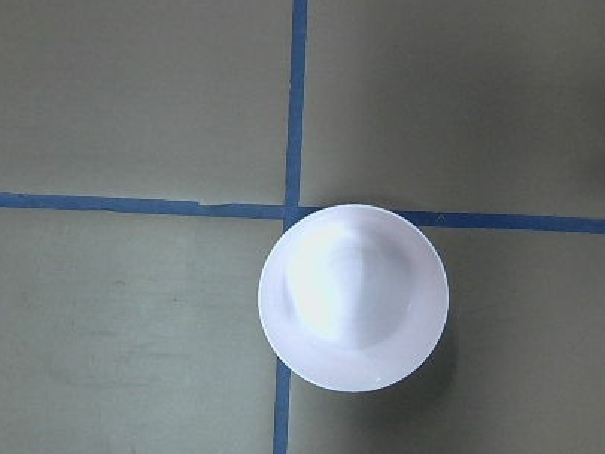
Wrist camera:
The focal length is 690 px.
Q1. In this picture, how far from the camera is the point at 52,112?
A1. 472 mm.

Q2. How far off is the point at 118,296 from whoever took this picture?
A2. 479 mm.

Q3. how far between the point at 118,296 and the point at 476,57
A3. 291 mm.

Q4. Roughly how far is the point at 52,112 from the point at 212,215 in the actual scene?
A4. 129 mm.

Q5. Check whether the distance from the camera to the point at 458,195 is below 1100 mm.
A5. Yep.

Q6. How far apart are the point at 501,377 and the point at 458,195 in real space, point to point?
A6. 129 mm.

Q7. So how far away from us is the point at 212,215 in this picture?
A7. 472 mm.

